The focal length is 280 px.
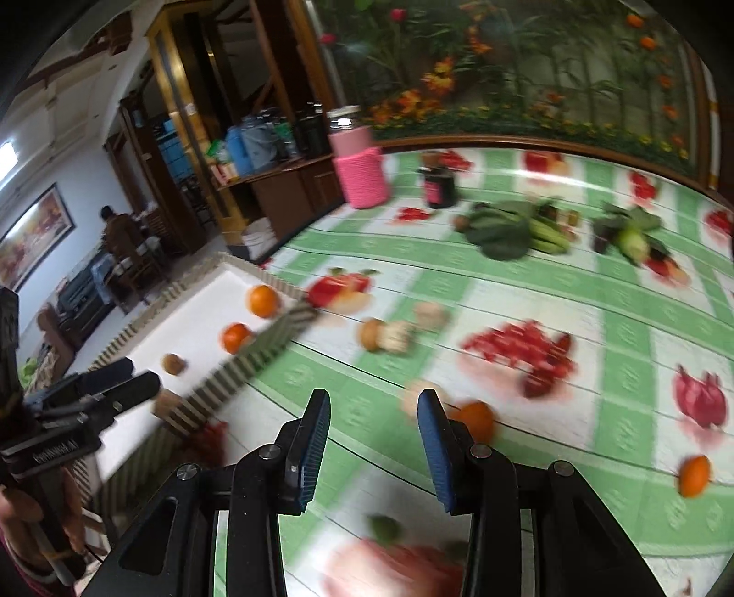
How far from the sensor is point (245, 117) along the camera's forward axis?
115.7cm

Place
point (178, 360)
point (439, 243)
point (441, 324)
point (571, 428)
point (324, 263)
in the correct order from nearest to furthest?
point (571, 428)
point (441, 324)
point (178, 360)
point (439, 243)
point (324, 263)

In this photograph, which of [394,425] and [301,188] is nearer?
[394,425]

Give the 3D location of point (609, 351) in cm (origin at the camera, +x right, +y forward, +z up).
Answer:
(19.8, 17.0, -2.0)

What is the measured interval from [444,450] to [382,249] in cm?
30.9

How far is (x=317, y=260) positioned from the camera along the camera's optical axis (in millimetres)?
378

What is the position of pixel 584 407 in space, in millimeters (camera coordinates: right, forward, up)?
(151, 150, -57)

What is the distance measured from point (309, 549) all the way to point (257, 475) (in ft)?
0.38

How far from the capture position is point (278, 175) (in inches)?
52.20

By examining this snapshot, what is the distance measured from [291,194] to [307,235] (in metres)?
1.17

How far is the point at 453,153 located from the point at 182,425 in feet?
1.97

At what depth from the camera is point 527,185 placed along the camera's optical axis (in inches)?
15.62

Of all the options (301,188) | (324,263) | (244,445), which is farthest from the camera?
(301,188)

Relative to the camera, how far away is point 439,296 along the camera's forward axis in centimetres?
26.6

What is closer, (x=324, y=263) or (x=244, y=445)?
(x=244, y=445)

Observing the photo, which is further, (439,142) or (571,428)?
(439,142)

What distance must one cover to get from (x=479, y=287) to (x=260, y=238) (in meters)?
1.85

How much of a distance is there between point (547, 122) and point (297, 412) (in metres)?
1.30

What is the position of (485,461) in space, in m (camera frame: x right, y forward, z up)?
(0.034, 0.072, -0.040)

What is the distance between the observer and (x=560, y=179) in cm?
36.1

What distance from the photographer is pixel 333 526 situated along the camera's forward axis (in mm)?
140

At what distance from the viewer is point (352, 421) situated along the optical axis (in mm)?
195

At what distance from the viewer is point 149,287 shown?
2.66 metres
